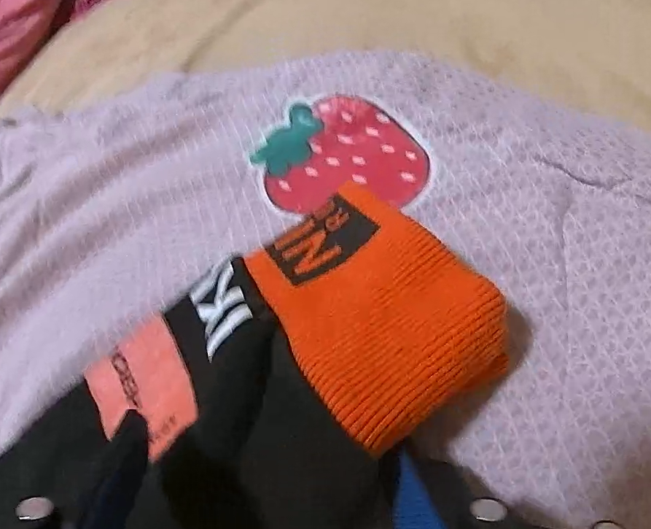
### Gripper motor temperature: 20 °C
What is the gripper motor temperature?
20 °C

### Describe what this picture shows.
A black garment with an orange ribbed cuff and pink and white patches lies on a pale purple fabric decorated with a strawberry.

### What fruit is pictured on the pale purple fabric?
A red strawberry

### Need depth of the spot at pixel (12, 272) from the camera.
18.5cm

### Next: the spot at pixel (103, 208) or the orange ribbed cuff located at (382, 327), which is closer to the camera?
the orange ribbed cuff located at (382, 327)

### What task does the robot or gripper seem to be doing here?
Handling or folding clothing

